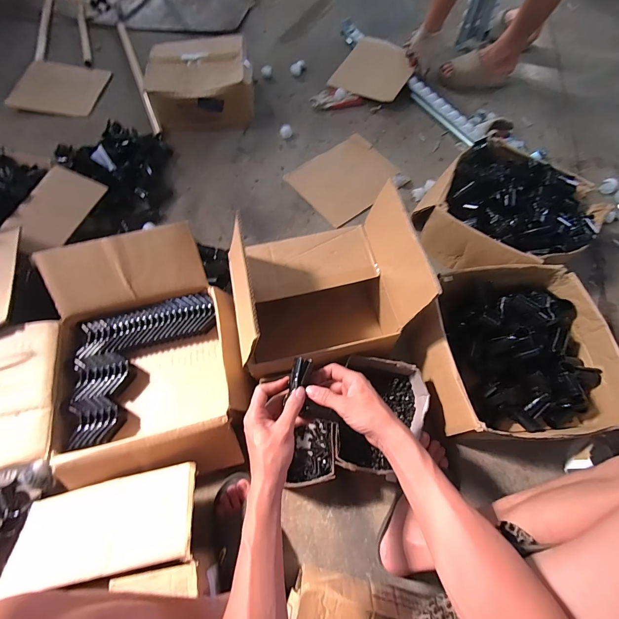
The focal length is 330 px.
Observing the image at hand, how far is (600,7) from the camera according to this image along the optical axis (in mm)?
1238

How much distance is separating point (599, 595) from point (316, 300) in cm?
62.1

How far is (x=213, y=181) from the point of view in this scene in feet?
3.323

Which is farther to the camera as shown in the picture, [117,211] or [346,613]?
[117,211]

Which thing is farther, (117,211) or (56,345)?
(117,211)

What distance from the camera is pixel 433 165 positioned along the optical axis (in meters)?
1.007

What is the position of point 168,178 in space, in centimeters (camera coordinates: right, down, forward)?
(-43.7, -40.4, 100.9)

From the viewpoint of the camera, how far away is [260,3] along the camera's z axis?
1447 millimetres

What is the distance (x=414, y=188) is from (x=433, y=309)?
18.36 inches

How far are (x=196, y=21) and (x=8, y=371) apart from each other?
5.038ft

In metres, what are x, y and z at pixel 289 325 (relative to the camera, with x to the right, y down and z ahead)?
(-0.049, 0.037, 0.778)

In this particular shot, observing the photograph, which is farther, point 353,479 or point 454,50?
point 454,50

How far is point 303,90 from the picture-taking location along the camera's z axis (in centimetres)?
117.9

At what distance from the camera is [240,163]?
103.7cm

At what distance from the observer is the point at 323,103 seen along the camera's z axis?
1.130 metres

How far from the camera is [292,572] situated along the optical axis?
57.5 centimetres

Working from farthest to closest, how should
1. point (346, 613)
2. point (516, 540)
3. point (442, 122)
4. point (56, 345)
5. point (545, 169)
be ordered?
point (442, 122), point (545, 169), point (56, 345), point (346, 613), point (516, 540)

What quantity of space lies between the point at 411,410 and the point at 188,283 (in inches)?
21.11

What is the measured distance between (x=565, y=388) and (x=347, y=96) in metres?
1.097

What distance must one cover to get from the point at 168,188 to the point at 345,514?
0.986 meters

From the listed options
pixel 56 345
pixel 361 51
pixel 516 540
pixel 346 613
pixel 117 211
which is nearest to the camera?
pixel 516 540

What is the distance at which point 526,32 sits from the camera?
3.296 ft

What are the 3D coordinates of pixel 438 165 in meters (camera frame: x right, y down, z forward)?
(0.393, -0.439, 0.996)
